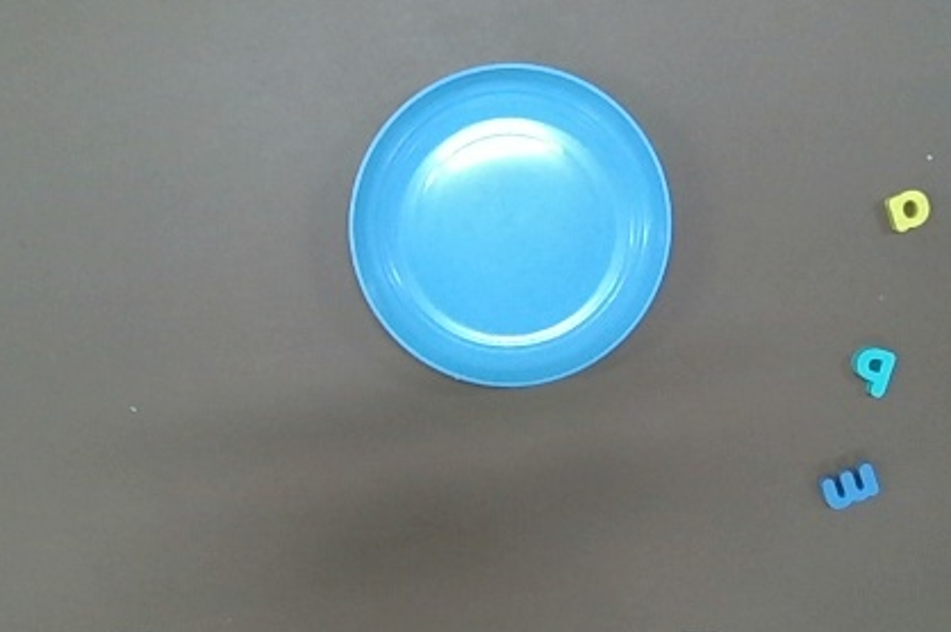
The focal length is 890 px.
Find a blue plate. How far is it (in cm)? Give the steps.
Position in the image: (508, 226)
Edges: (349, 226), (672, 226)
Apparent span = 672 - 349 = 323 px
Actual span ≈ 20.0 cm
Depth = focal length · actual span / apparent span = 890 · 20.0 / 323 = 55.1 cm
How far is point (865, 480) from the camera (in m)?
0.59
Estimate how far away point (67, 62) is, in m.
0.54
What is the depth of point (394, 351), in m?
0.57
